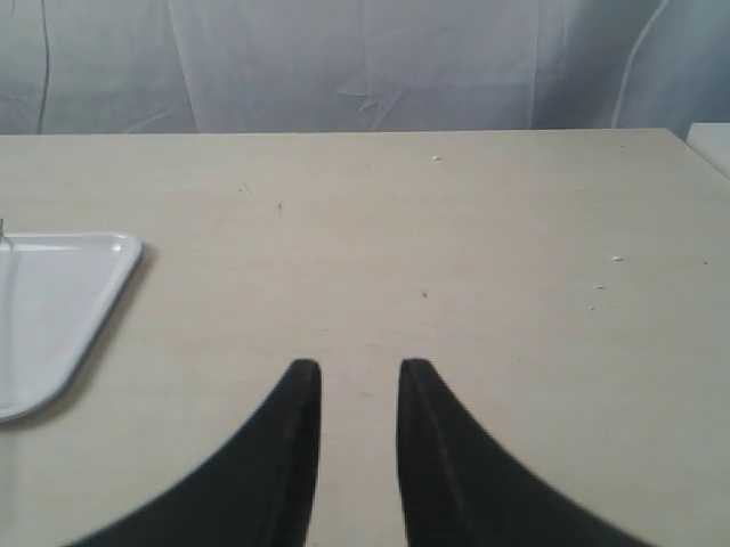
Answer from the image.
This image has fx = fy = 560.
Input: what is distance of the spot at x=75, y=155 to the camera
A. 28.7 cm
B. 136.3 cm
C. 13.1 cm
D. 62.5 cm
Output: D.
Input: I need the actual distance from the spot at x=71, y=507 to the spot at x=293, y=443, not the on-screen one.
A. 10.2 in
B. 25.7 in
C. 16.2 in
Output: A.
